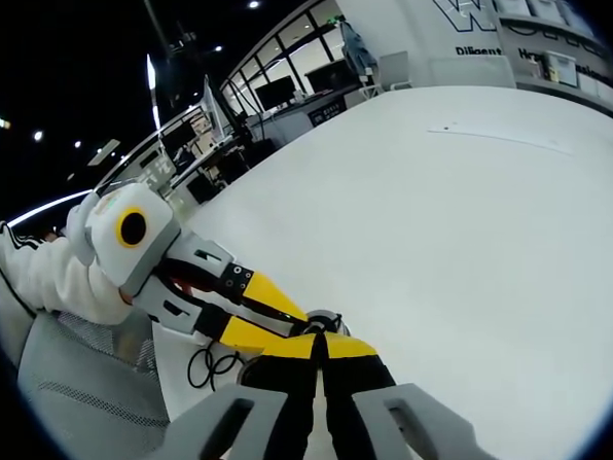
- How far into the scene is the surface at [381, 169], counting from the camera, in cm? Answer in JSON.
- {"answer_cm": 29.4}
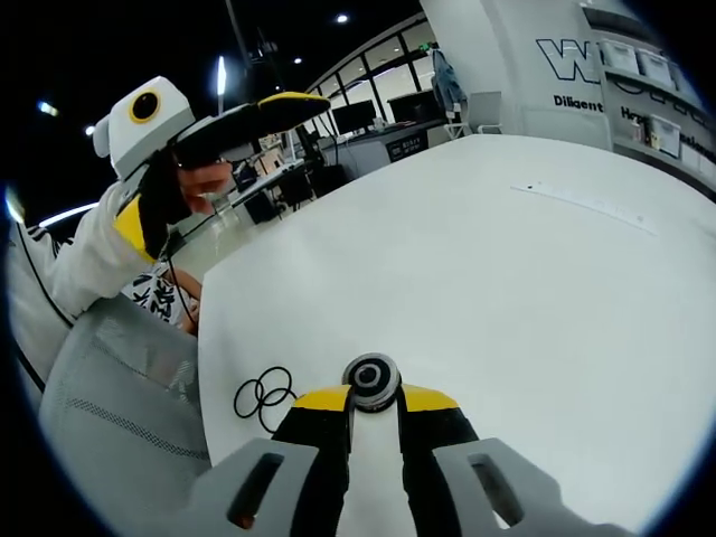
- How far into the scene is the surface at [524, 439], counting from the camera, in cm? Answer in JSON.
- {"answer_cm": 9.6}
